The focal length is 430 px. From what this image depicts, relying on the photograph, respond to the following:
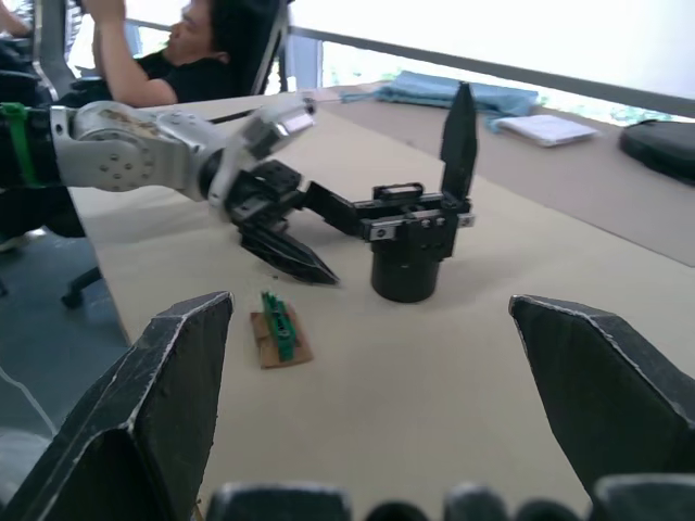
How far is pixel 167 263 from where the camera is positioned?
1.033 feet

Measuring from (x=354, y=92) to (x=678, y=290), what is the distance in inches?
26.69

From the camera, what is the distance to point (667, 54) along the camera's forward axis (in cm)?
77.1

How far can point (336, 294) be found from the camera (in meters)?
0.29

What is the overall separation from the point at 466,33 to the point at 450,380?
3.531ft

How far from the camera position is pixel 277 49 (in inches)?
47.69

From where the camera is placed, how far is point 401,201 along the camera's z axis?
0.27 m

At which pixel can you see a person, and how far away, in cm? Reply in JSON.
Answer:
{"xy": [184, 61], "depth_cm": 121.3}

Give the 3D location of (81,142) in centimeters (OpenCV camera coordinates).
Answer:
(-19.0, -8.2, 30.2)

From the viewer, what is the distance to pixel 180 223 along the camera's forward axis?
1.205 ft

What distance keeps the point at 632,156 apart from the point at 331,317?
0.52 metres

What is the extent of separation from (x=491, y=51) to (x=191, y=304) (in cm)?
112.7

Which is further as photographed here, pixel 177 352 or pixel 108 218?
pixel 108 218

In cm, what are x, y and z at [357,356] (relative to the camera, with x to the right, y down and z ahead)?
(0.5, 5.7, 24.4)

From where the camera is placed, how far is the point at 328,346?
250 mm

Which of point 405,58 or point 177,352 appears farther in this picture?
point 405,58

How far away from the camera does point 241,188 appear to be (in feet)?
1.02

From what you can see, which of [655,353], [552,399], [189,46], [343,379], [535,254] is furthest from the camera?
[189,46]
